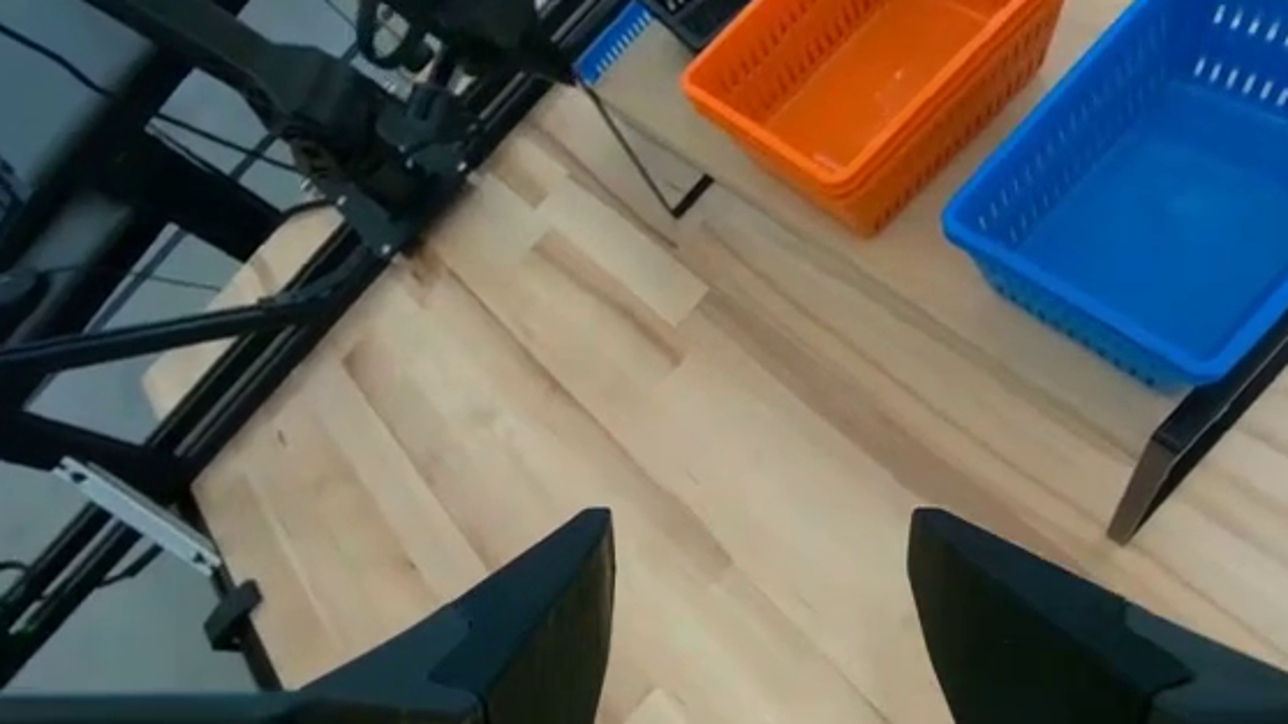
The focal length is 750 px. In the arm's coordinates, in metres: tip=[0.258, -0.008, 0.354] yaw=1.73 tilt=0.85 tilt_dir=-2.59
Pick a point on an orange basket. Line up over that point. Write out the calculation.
Orange basket: at (854, 77)
Where the gripper would land: (986, 681)
Offset right in the picture: about -0.013 m
Offset up in the picture: about 0.294 m
Picture right, in the arm's axes = (cos(yaw), sin(yaw)) = (cos(1.73), sin(1.73)) = (-0.159, 0.987)
Picture up, in the arm's axes = (-sin(yaw), cos(yaw)) = (-0.987, -0.159)
Move = offset right * picture right + offset up * picture up = -0.013 * (-0.159, 0.987) + 0.294 * (-0.987, -0.159) = (-0.288, -0.060) m
Goal = tip + move = (0.258, -0.008) + (-0.288, -0.060) = (-0.030, -0.068) m
Length of the move = sqrt((-0.288)^2 + (-0.060)^2) = 0.294 m
Lined up already (within 0.02 m)? 0.294 >= 0.02, so no
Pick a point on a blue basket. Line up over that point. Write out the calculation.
Blue basket: at (1240, 126)
Where the gripper would land: (986, 681)
Offset right in the picture: about 0.146 m
Offset up in the picture: about 0.214 m
Picture right, in the arm's axes = (cos(yaw), sin(yaw)) = (cos(1.73), sin(1.73)) = (-0.159, 0.987)
Picture up, in the arm's axes = (-sin(yaw), cos(yaw)) = (-0.987, -0.159)
Move = offset right * picture right + offset up * picture up = 0.146 * (-0.159, 0.987) + 0.214 * (-0.987, -0.159) = (-0.234, 0.110) m
Goal = tip + move = (0.258, -0.008) + (-0.234, 0.110) = (0.024, 0.102) m
Length of the move = sqrt((-0.234)^2 + 0.110^2) = 0.259 m
Lined up already (within 0.02 m)? 0.259 >= 0.02, so no
